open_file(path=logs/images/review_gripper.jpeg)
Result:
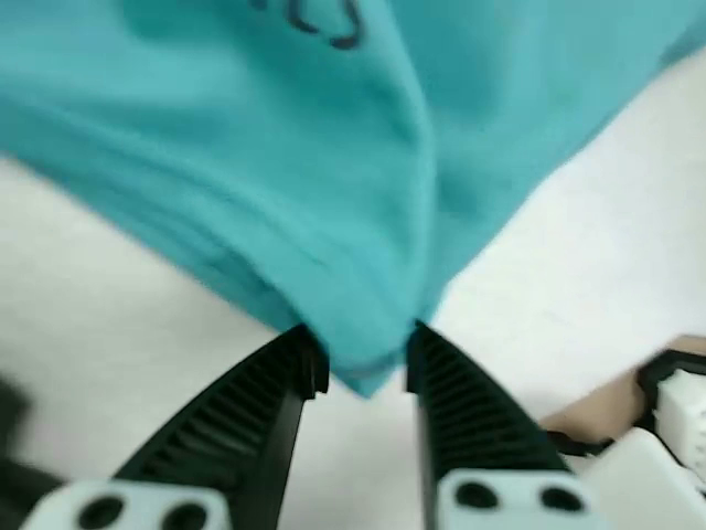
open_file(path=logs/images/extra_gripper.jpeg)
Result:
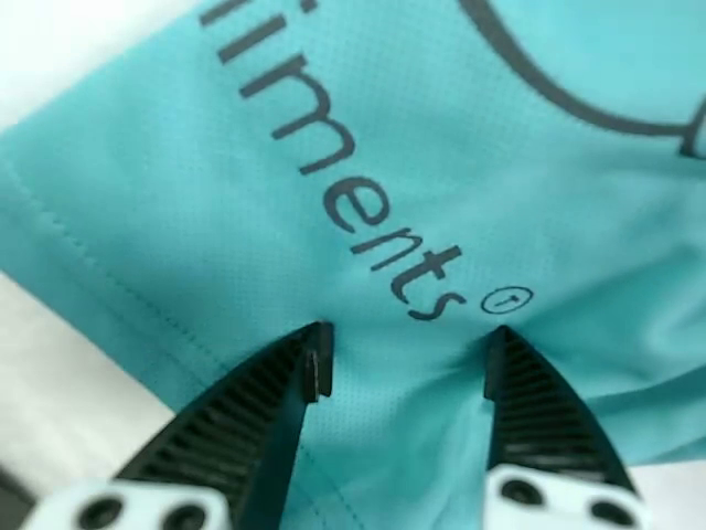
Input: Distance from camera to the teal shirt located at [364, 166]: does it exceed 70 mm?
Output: Yes
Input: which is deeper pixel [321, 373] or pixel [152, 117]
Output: Pixel [321, 373]
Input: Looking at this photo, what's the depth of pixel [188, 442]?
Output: 87 mm
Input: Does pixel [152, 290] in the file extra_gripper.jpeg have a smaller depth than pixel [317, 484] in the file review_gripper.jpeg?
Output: Yes
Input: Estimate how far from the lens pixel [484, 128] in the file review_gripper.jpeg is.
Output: 132 mm
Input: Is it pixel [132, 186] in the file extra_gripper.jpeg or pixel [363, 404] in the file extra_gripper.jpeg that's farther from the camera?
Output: Pixel [363, 404] in the file extra_gripper.jpeg
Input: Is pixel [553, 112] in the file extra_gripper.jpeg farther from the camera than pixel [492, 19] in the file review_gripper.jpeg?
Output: No
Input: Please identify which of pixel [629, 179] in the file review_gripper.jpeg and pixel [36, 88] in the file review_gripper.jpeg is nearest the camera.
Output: Pixel [36, 88] in the file review_gripper.jpeg
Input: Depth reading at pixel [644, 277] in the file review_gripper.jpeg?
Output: 166 mm
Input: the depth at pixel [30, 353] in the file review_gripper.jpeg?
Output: 155 mm
